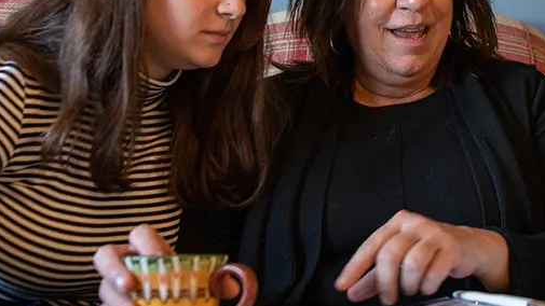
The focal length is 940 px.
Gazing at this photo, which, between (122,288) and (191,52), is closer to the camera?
(122,288)

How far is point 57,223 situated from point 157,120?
200 millimetres

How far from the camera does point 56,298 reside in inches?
48.3

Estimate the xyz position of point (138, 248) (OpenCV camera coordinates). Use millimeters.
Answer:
(-134, 97, 995)

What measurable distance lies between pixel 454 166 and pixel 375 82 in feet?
0.64

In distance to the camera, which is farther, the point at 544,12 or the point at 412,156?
the point at 544,12

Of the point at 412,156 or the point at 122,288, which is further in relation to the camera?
the point at 412,156

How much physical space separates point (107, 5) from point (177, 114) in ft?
0.69

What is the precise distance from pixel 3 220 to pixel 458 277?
1.75 feet

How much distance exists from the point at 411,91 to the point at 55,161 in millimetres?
511

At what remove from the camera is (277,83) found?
1.39 metres

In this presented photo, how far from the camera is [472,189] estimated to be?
122 centimetres

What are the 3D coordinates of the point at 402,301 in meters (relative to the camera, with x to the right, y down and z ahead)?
(0.17, 0.19, 1.20)

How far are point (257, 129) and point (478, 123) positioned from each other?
11.9 inches

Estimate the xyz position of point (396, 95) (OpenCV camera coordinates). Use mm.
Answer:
(181, -84, 1360)

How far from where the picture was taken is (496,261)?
1072mm

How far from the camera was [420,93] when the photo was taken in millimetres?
1361

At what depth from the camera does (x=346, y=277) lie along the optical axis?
3.24 feet

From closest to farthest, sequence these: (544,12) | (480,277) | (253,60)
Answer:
(480,277)
(253,60)
(544,12)

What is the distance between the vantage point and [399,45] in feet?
4.17

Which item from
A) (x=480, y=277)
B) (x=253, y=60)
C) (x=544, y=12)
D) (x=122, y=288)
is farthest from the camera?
(x=544, y=12)

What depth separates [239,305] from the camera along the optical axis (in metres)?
0.91

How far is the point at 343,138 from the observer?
1.31 m
